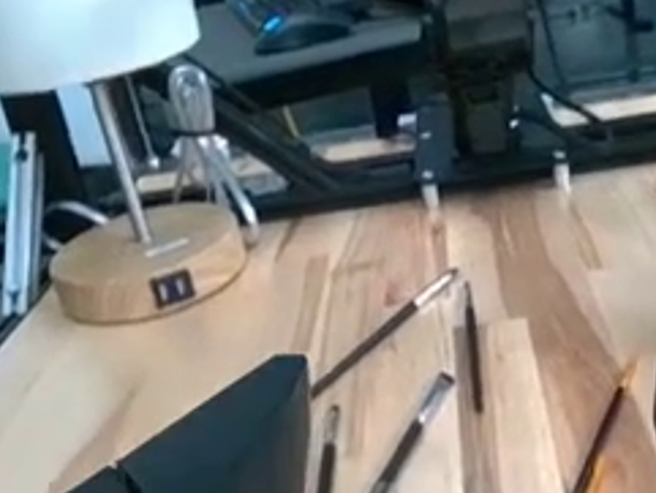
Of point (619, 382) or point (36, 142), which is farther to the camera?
point (36, 142)

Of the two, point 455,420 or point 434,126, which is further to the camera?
point 434,126

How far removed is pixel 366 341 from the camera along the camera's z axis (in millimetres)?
529

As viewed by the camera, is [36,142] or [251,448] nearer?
[251,448]

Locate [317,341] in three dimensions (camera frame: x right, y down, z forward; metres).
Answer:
(-0.005, 0.058, 0.548)

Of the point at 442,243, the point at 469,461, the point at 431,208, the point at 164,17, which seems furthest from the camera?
the point at 431,208

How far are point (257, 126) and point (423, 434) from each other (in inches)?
14.11

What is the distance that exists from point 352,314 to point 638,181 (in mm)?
265

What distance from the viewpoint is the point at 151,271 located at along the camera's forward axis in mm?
625

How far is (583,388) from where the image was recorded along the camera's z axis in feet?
1.450

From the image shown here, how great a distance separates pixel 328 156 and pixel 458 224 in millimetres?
252

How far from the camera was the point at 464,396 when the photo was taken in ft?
1.504

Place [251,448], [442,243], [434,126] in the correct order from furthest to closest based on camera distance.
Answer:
1. [434,126]
2. [442,243]
3. [251,448]

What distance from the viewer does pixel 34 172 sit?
0.729 m

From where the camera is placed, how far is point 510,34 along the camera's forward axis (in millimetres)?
658

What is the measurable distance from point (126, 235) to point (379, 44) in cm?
47.3

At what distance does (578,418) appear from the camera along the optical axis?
1.377 ft

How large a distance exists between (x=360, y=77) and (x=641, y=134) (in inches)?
16.35

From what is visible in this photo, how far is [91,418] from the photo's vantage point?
0.521m

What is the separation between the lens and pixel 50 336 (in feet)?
2.082

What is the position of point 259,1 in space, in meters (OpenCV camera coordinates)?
(-0.097, -0.364, 1.320)

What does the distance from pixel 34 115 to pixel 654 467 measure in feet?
1.801

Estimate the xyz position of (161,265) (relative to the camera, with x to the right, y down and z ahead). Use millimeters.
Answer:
(-114, 13, 630)
